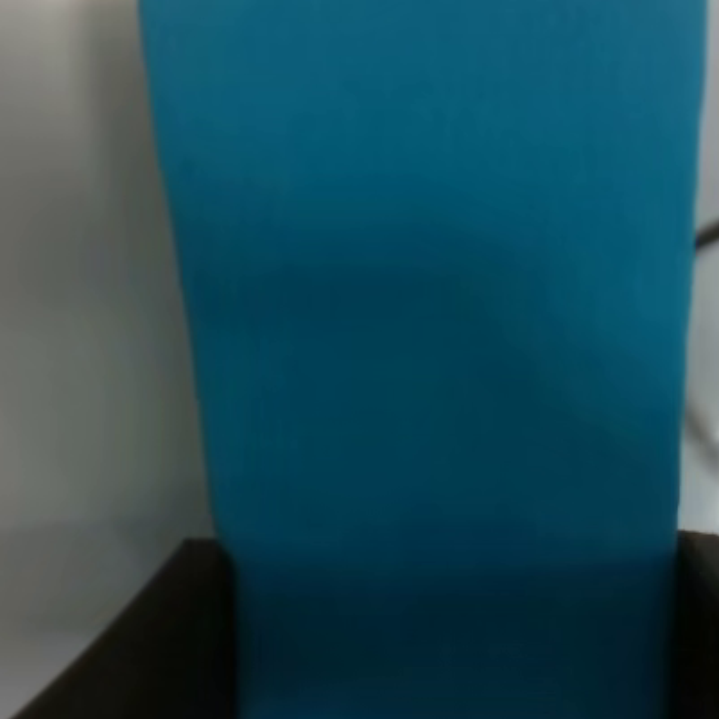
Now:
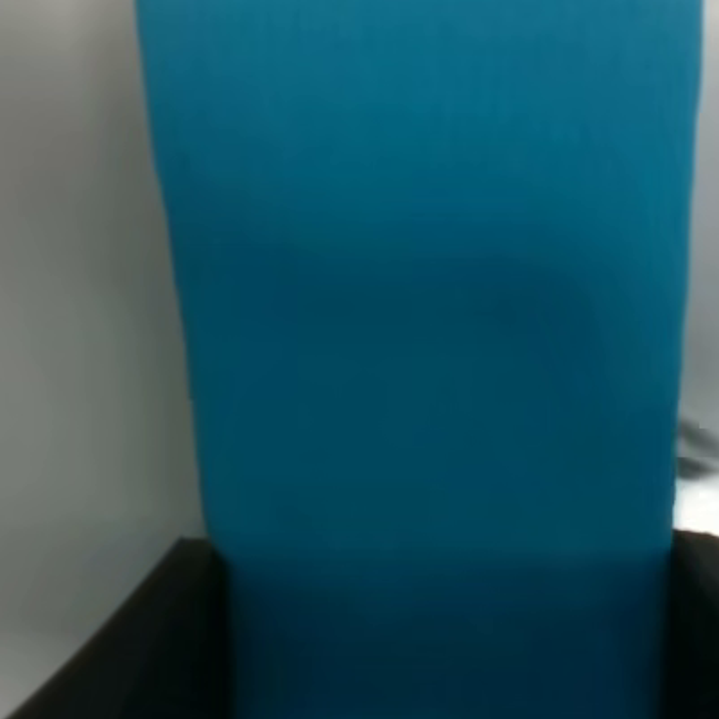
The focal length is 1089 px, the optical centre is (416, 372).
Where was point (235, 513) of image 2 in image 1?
moved
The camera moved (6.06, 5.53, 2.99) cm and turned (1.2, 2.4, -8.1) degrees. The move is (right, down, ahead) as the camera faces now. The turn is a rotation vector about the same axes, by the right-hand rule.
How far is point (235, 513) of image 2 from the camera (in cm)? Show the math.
Match in image 1: it moved, so can't triangulate
Estimated depth ≈ 11.0 cm
